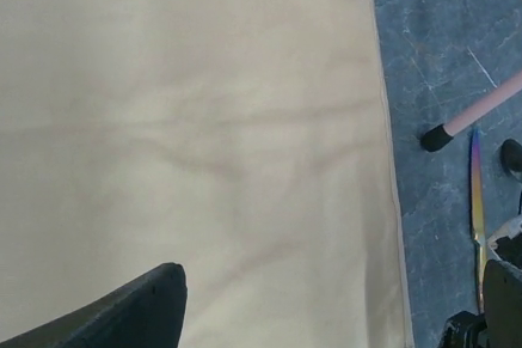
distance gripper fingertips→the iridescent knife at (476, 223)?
41.5 cm.
